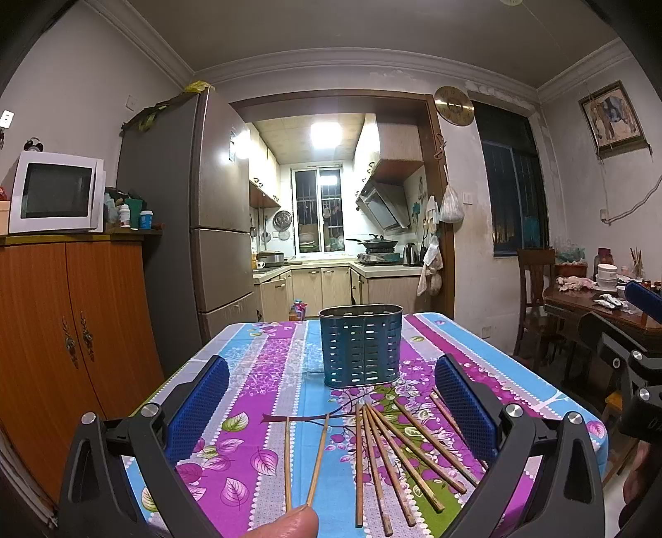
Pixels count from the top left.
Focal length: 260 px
Operator: 0.097 meters wide hole, the blue slotted utensil holder pass or not
Robot: No.
Operator: whats closer to the camera the fridge or the blue slotted utensil holder
Robot: The blue slotted utensil holder.
Operator: I want to know how far the flowered tablecloth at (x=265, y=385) is from the camera. Answer in meters.
Robot: 0.460 meters.
